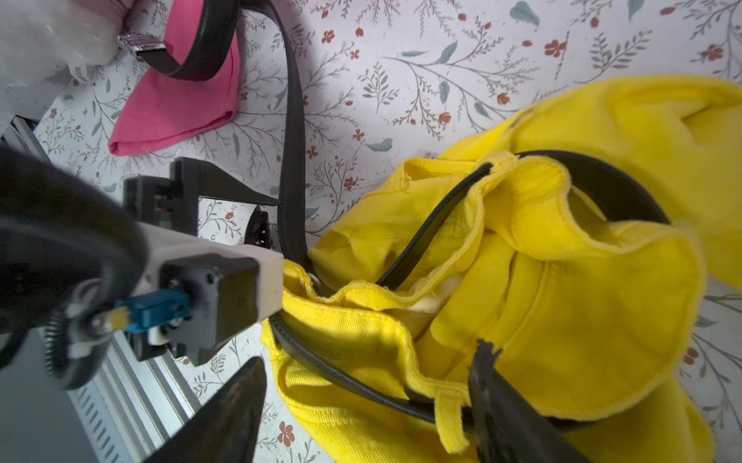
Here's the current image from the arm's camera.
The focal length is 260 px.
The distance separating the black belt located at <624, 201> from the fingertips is 7.3 in.
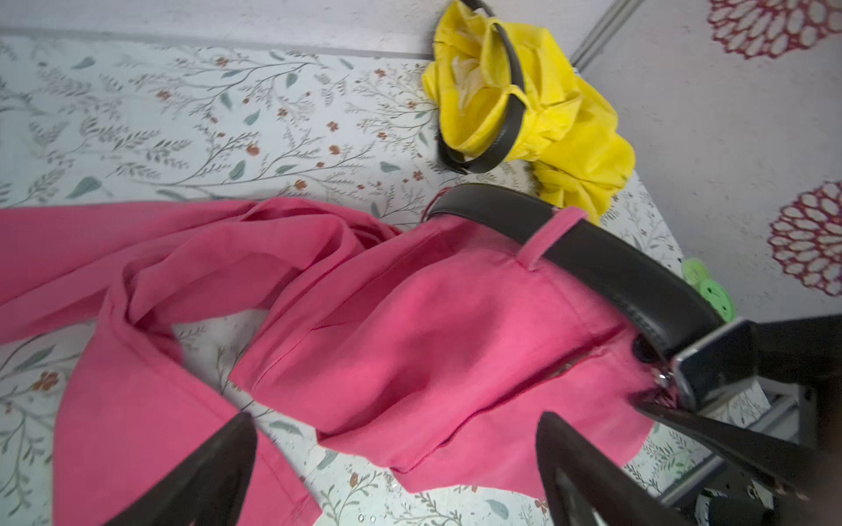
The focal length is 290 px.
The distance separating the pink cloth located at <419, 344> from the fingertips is 4.6 in.
